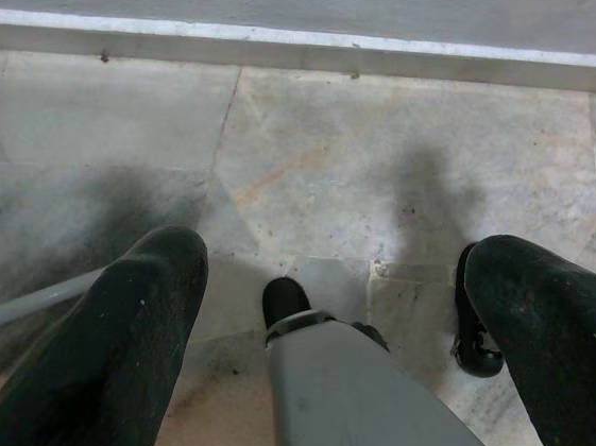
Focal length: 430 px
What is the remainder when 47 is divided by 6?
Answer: The remainder is 5, because 6 times 7 is 42 and 47 minus 42 is 5.
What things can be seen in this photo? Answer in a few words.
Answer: Dark gripper fingers, a grey mechanical part, black objects, a thin pale rod, stone floor tiles, a raised ledge.
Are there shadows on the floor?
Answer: Yes, there are.
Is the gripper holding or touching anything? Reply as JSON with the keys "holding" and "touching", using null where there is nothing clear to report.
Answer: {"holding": null, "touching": null}
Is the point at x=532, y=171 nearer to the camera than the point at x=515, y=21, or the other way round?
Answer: The point at x=515, y=21
